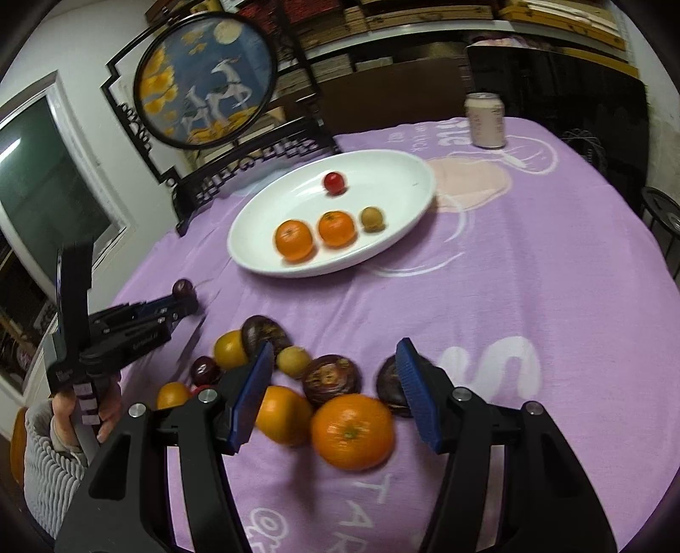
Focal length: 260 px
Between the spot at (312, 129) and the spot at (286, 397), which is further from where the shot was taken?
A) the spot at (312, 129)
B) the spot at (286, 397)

A)

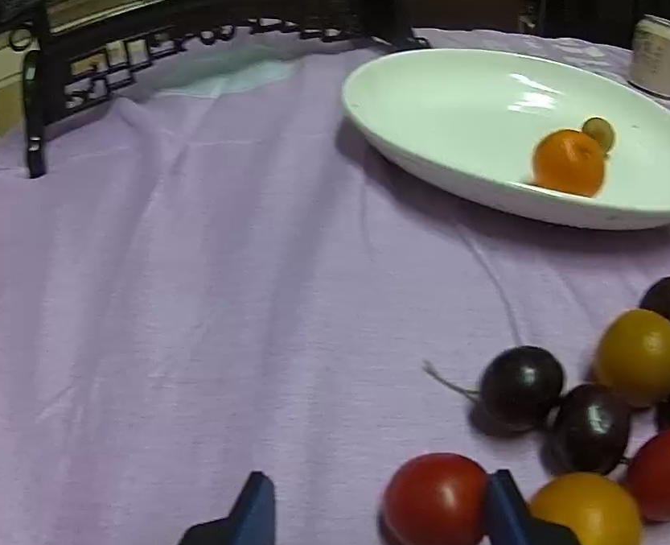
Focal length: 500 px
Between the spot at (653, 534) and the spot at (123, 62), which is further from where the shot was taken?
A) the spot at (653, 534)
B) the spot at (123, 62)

B)

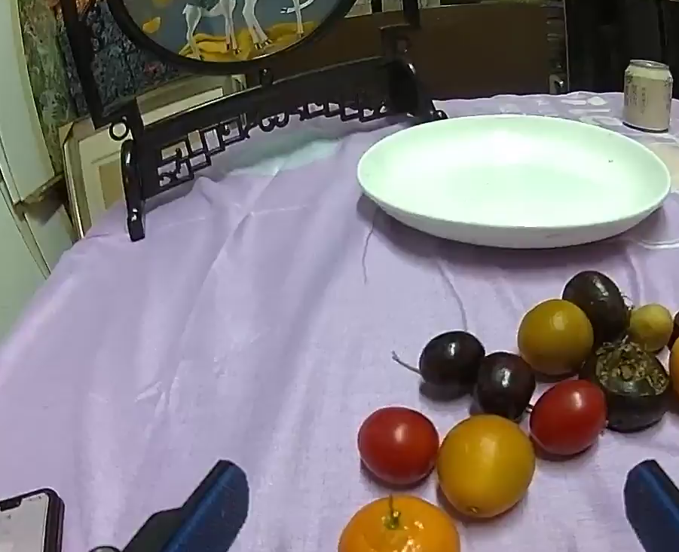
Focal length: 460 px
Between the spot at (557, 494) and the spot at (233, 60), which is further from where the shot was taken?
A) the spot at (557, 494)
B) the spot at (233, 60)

B)

